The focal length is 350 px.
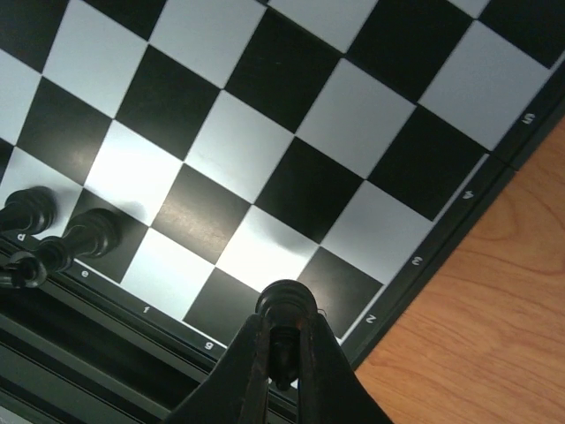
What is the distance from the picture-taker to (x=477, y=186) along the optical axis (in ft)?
0.426

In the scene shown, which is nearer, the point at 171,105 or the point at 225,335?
the point at 171,105

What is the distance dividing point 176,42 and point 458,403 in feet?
0.685

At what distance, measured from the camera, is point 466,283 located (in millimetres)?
157

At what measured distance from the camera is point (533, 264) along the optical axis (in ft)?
0.497

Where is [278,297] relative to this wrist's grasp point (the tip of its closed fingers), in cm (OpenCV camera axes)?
(-0.2, -0.7, 1.2)

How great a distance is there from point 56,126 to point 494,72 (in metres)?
0.166

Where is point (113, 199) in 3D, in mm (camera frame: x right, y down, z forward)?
(-70, -5, 142)

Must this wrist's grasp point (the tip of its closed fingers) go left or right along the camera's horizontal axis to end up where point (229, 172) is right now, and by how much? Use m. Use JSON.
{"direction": "left", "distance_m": 0.022}

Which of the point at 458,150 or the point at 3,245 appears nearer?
the point at 458,150

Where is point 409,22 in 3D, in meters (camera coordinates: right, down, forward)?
(0.043, -0.065, 0.118)

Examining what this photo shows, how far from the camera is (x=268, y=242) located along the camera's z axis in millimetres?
141

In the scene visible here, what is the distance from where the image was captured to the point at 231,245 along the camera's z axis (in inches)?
5.63

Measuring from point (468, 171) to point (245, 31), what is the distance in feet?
0.316

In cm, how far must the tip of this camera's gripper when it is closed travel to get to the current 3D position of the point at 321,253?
5.1

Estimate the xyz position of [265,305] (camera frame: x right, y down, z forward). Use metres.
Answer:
(-0.005, 0.029, 0.107)

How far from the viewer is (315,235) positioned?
13.9cm

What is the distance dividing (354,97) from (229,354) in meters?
0.097

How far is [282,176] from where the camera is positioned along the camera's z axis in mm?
134

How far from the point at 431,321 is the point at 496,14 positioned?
128 mm

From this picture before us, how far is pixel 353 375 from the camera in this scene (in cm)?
6.2

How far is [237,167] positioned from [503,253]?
122 mm

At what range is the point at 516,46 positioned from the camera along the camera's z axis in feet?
0.385

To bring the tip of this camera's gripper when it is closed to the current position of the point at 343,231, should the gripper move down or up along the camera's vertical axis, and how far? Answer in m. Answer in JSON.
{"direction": "up", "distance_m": 0.026}
